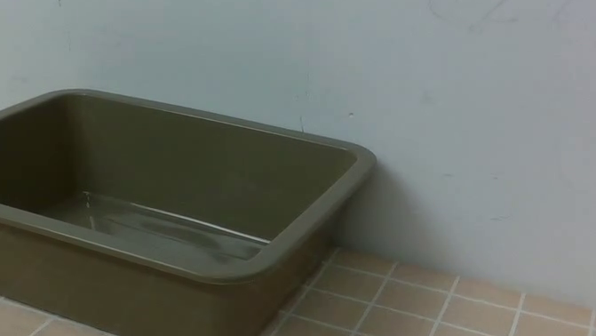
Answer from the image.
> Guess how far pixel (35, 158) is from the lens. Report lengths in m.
Pixel (35, 158) sits about 0.669 m away.
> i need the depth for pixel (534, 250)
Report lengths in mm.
Around 595 mm.
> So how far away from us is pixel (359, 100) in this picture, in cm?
Close to 61.1 cm.
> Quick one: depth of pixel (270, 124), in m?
I'd estimate 0.648 m.
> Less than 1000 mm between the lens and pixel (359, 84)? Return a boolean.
True
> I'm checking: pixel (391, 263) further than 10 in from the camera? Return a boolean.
True
